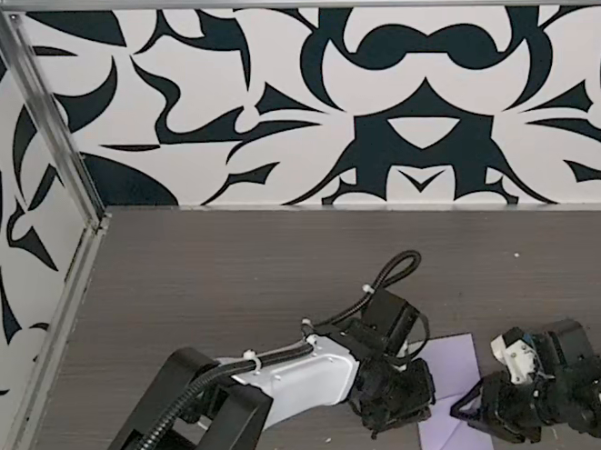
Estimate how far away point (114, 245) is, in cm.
124.8
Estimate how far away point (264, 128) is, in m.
1.159
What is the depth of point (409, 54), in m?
1.061
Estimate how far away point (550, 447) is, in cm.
95.2
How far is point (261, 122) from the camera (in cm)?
115.0
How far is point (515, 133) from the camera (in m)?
1.172
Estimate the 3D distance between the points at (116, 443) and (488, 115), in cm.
82.6
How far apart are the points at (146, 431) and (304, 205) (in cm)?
78.9
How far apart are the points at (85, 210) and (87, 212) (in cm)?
0.5
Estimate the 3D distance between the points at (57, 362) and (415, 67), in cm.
72.0
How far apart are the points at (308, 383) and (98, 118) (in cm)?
73.9
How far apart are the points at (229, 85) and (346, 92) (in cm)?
18.6
